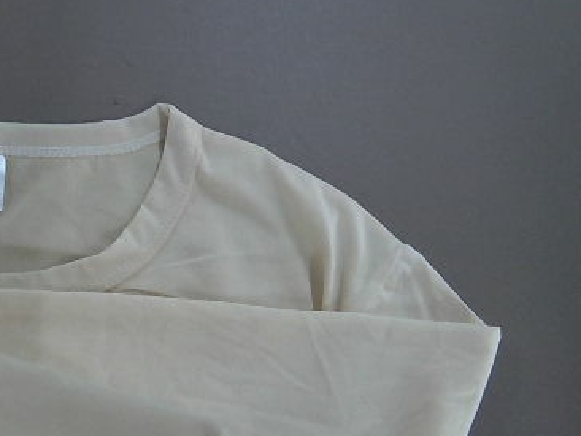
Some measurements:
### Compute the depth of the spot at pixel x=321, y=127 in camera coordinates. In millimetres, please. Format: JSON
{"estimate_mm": 366}

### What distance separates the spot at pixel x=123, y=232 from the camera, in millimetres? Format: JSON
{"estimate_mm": 325}

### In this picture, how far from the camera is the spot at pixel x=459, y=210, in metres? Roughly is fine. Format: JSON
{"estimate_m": 0.38}

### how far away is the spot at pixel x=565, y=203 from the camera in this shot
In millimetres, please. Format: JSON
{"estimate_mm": 399}

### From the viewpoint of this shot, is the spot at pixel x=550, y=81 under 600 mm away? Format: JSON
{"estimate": true}

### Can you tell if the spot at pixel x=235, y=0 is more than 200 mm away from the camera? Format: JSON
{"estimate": true}

